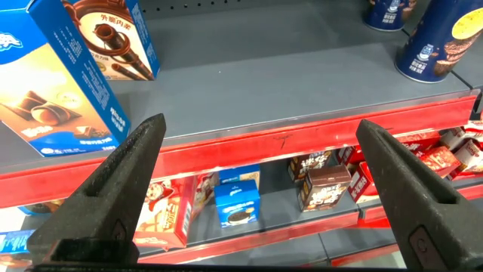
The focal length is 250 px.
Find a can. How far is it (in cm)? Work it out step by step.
Position in the image: (445, 34)
Edges: (418, 22), (465, 51)
Size in the image = sqrt((465 - 418)^2 + (51 - 22)^2) = 55 px
Actual size: about 6.7 cm
Depth = focal length * actual size / size in the image = 250 * 6.7 / 55 = 30.5 cm
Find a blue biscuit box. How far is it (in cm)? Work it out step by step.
Position in the image: (237, 196)
Edges: (216, 207), (259, 199)
Size in the image = sqrt((259 - 216)^2 + (207 - 199)^2) = 44 px
Actual size: about 9.6 cm
Depth = focal length * actual size / size in the image = 250 * 9.6 / 44 = 54.5 cm
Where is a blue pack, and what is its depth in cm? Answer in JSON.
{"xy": [12, 238], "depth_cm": 52.6}
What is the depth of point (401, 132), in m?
0.333
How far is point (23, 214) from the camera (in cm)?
63.4
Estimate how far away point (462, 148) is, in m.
0.645
